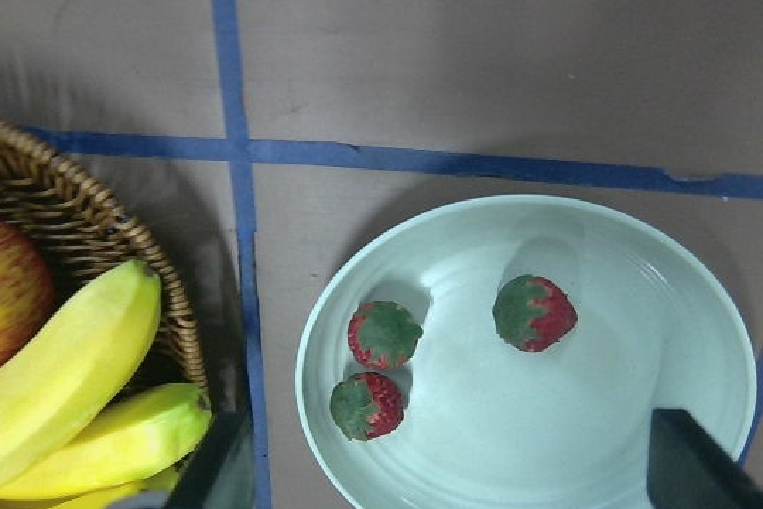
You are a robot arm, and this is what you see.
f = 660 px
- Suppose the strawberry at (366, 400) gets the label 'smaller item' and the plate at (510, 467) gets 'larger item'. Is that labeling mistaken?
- No
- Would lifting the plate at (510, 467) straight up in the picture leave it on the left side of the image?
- No
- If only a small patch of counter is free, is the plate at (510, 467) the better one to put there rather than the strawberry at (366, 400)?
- No
